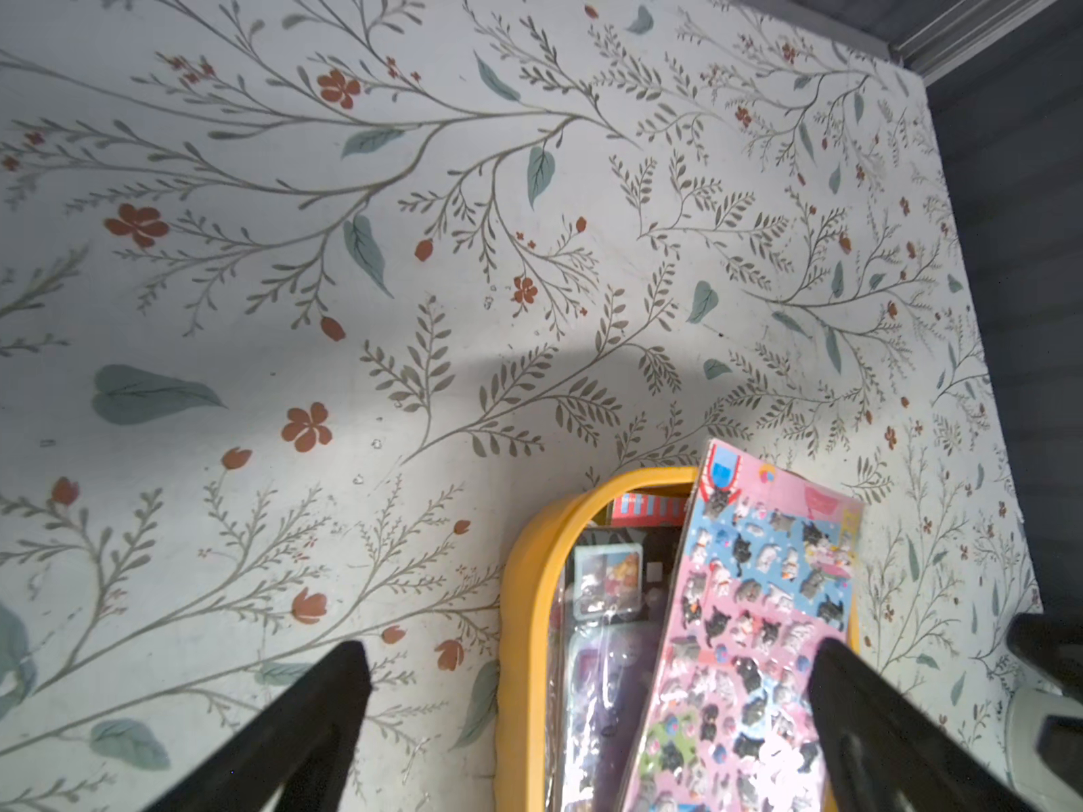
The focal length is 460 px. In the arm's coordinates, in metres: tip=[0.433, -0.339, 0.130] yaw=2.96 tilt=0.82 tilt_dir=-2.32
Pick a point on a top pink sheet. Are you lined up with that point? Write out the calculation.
Top pink sheet: pixel (759, 611)
Where the gripper would land if lowered straight down: (454, 585)
Error right in the image ≈ 0.100 m
Error up in the image ≈ -0.008 m
Image right, in the arm's axes = (cos(yaw), sin(yaw)) = (cos(2.96), sin(2.96)) = (-0.984, 0.181)
Image up, in the arm's axes = (-sin(yaw), cos(yaw)) = (-0.181, -0.984)
Move = error right · image right + error up · image up = 0.100 · (-0.984, 0.181) + (-0.008) · (-0.181, -0.984) = (-0.097, 0.026) m
New position = tip + move = (0.433, -0.339) + (-0.097, 0.026) = (0.336, -0.313) m
Distance to move = √((-0.097)² + 0.026²) = 0.100 m
Lined up (within 0.02 m)? 0.100 ≥ 0.02, so no
